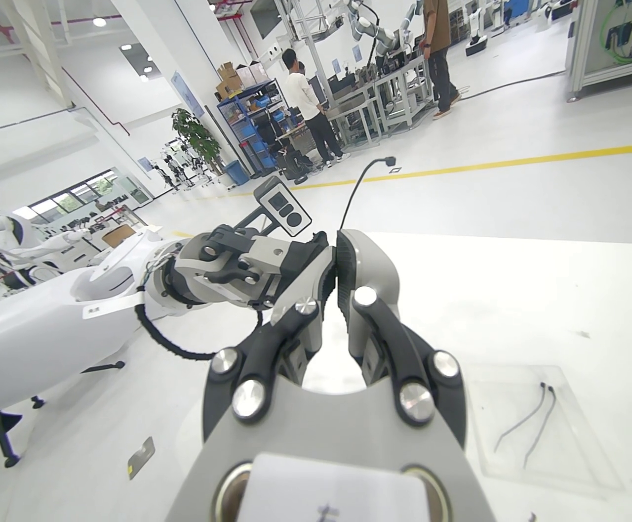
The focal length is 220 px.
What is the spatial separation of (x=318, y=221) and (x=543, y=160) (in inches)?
75.93

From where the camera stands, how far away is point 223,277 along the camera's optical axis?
0.508 feet

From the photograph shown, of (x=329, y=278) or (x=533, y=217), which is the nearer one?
(x=329, y=278)

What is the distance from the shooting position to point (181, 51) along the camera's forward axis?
157.31 inches

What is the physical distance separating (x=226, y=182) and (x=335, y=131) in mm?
3134

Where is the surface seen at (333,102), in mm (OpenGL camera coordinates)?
(-36, 2500, -3877)

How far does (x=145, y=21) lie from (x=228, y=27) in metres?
2.639

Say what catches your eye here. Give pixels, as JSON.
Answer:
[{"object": "zip tie", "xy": [352, 193]}, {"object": "clear flat tray", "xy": [533, 420]}]

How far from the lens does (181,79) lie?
13.639ft

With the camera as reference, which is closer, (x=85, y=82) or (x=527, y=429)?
(x=527, y=429)

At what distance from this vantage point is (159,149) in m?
5.924

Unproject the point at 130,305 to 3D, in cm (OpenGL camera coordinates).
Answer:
(-17.2, -5.1, -18.4)

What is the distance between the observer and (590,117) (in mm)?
1802

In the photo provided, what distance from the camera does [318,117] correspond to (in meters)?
3.300

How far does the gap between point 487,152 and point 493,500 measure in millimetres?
2489

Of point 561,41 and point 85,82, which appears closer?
point 561,41

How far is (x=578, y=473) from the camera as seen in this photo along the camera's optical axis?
0.659 feet

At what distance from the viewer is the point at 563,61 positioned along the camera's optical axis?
9.537ft
